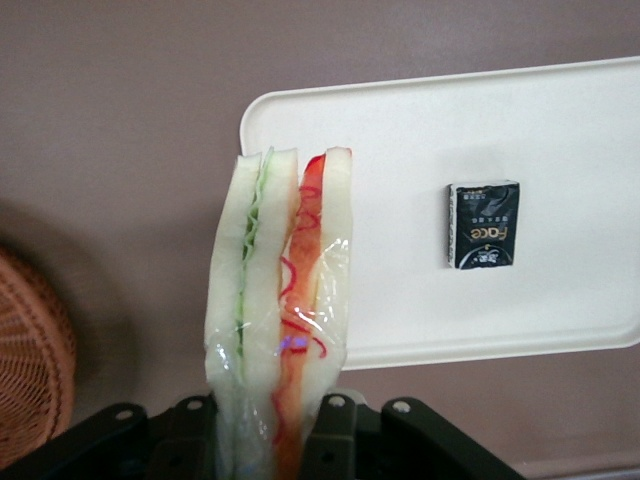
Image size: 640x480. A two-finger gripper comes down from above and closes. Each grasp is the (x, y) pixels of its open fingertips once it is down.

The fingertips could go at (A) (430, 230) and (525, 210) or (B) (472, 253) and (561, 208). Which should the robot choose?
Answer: A

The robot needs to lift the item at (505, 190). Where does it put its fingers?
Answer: [[436, 224], [519, 220]]

